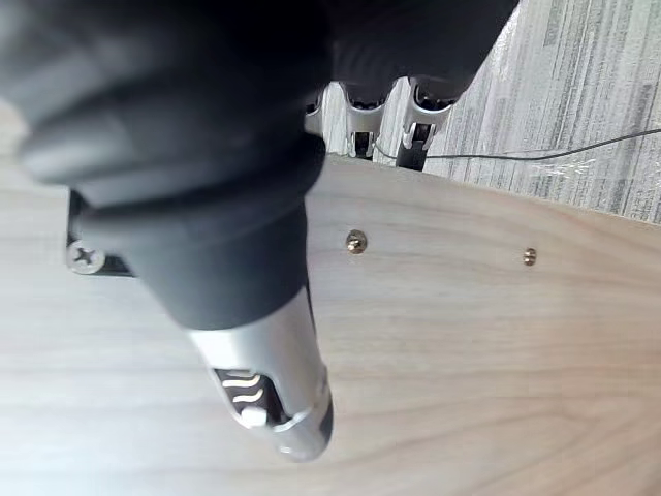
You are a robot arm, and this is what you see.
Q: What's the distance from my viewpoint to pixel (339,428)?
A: Roughly 13.5 centimetres
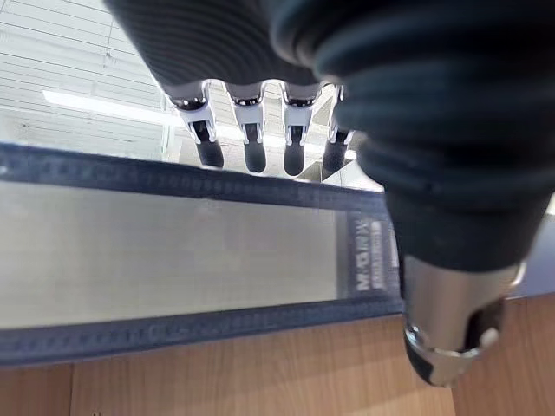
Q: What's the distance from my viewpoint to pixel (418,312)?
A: Roughly 7.1 centimetres
